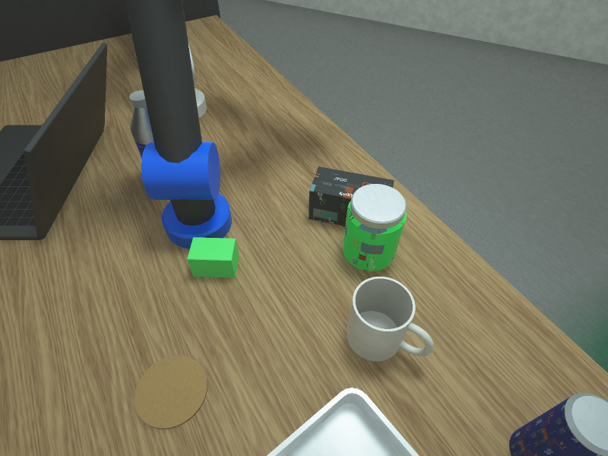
please estimate depth for the coaster at <171, 392>
a: 110.3 centimeters
b: 73.3 centimeters
c: 48.7 centimeters
d: 32.3 centimeters
c
What's the depth to the surface at <235, 87>?
a: 96.6 centimeters
b: 50.0 centimeters
c: 186.8 centimeters
a
Please tell me the depth of the mug at <384, 312> as seen from the camera.
a: 6.5 centimeters
b: 27.2 centimeters
c: 13.3 centimeters
d: 55.6 centimeters
d
What's the as-the-crow-flies distance from the surface at <18, 185> to the jar at <374, 226>?
a: 65.0 centimeters
b: 21.5 centimeters
c: 12.3 centimeters
d: 37.4 centimeters
a
